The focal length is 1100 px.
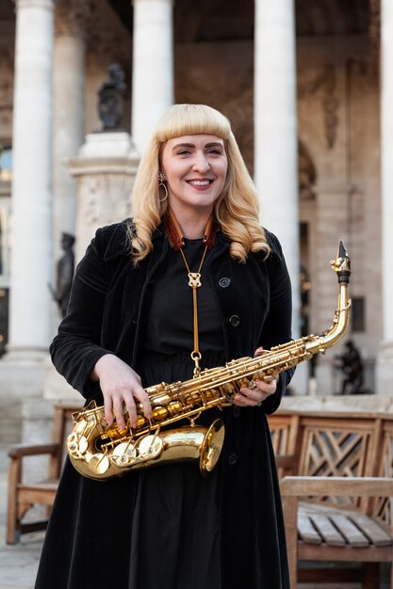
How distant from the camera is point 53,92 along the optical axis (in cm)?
2867

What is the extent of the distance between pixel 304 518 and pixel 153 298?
4.00 metres

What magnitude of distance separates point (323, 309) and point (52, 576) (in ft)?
105

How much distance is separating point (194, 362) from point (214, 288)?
0.24 meters

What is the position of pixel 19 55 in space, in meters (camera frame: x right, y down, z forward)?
(-4.37, -5.90, 27.17)

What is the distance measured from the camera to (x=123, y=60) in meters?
34.5

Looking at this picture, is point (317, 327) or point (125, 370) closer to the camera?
point (125, 370)

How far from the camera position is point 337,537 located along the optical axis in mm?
6430

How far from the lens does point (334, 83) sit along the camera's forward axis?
35.2m

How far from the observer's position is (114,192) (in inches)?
522

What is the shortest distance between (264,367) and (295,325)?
70.8ft

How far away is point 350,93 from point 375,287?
6.33 metres

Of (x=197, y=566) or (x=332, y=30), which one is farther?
(x=332, y=30)

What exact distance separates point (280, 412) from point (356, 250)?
26846 millimetres

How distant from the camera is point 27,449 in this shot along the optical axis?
30.6ft

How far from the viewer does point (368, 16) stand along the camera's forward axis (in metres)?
36.1

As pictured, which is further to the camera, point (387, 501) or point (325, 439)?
point (325, 439)

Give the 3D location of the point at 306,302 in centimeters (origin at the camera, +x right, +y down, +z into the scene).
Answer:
(359, 26, 3584)

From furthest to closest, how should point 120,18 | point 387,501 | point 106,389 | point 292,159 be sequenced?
point 120,18 > point 292,159 > point 387,501 > point 106,389

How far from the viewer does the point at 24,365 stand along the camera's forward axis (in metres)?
26.6

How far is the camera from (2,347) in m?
34.9

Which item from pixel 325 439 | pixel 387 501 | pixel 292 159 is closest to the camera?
pixel 387 501

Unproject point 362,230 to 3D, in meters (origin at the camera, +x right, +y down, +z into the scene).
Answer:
(5.28, -2.06, 35.06)
